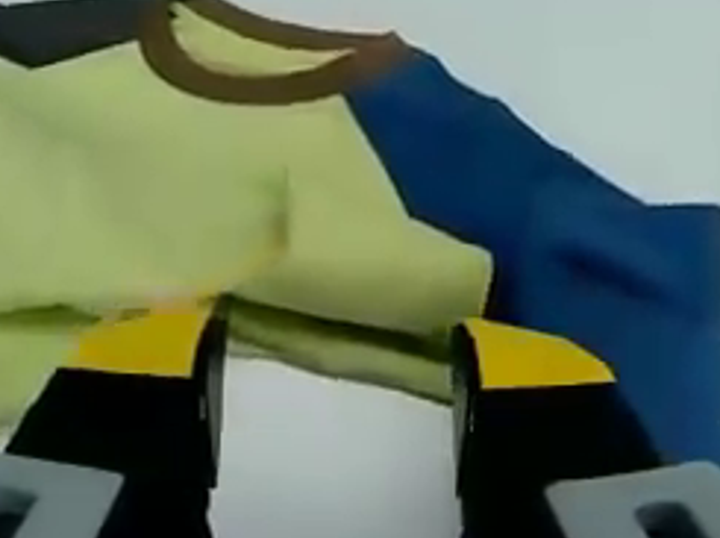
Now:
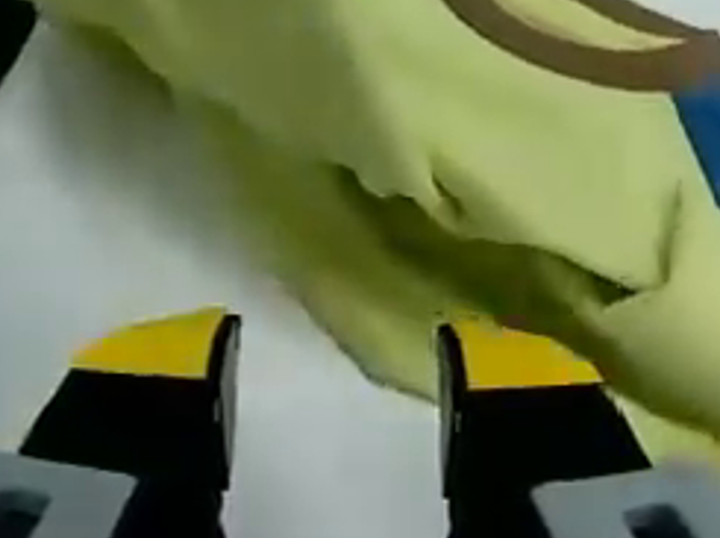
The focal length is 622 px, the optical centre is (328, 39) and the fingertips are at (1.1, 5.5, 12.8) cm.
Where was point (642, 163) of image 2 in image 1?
[316, 158]
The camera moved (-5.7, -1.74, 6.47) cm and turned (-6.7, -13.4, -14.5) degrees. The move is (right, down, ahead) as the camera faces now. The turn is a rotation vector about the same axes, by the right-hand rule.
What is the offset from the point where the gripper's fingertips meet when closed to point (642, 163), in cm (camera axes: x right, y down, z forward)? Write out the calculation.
Same point in image 1: (316, 158)
Lens distortion: too large to triangulate
Estimated depth ~ 18.0 cm
Right of the camera ~ 10.1 cm
Down from the camera ~ 4.0 cm
From the fingertips = (right, down, depth) - fingertips = (10.1, 4.0, 18.0) - (1.1, 5.5, 12.8) = (9.0, -1.5, 5.2) cm
If I closed now, would that point be between the fingertips? no
